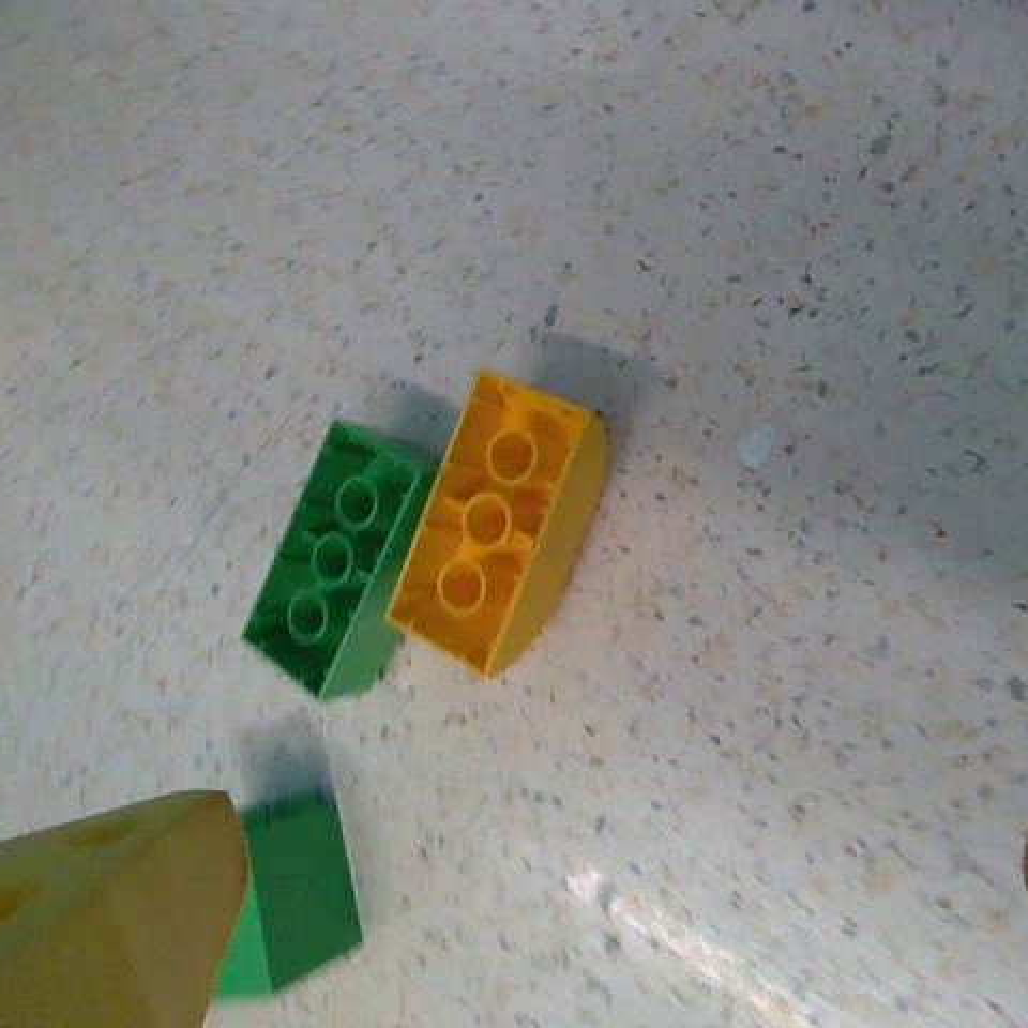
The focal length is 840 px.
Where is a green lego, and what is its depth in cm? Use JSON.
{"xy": [341, 562], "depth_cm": 21.4}
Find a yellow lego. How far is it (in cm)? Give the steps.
Position in the image: (493, 521)
Edge pixels: (452, 654), (554, 395)
Span in pixels = sqrt((554 - 452)^2 + (654 - 395)^2) = 278 px
Physical span ≈ 6.3 cm
Depth = focal length * physical span / span in pixels = 840 * 6.3 / 278 = 19.0 cm
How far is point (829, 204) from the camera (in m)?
0.185
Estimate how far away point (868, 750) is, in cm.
17.4
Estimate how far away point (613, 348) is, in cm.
20.4
